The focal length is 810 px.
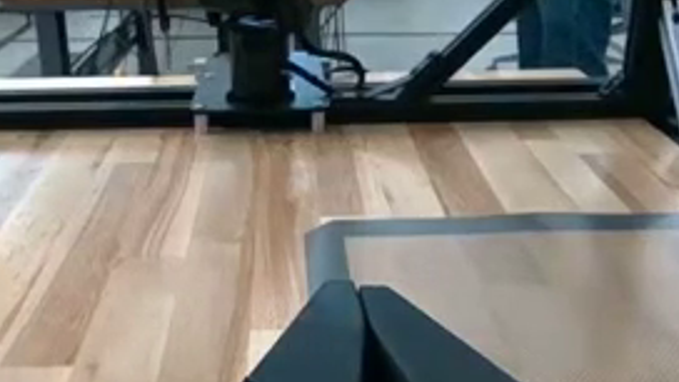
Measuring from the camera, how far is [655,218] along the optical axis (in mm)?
592

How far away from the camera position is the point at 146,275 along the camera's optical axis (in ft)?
1.655

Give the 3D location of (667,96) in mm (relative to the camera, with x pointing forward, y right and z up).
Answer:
(754, 299, 87)

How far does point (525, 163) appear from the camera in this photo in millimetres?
683

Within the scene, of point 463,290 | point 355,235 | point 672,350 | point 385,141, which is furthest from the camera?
point 385,141

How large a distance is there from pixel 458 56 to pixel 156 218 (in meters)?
0.329

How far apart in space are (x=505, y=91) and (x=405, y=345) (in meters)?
0.730

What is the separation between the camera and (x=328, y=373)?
0.252 ft

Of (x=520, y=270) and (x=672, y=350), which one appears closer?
(x=672, y=350)

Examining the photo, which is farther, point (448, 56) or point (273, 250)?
point (448, 56)

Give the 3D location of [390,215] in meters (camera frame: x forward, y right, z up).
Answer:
(0.590, 0.036, -0.018)

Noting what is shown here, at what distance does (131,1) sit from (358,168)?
1227mm

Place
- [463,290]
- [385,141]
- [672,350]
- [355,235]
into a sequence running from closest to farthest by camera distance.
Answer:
[672,350] → [463,290] → [355,235] → [385,141]

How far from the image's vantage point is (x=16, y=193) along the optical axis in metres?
0.622

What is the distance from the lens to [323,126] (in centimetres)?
76.1

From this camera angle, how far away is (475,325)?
46.0cm

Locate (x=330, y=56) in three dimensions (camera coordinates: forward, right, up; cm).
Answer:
(82.4, -1.0, 13.7)

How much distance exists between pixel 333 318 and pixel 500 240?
0.477 meters

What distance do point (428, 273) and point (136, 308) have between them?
181 millimetres

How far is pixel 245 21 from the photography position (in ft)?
2.381

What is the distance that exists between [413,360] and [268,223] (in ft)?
1.634

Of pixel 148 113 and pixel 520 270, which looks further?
pixel 148 113

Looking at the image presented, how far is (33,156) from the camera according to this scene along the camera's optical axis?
0.696 meters
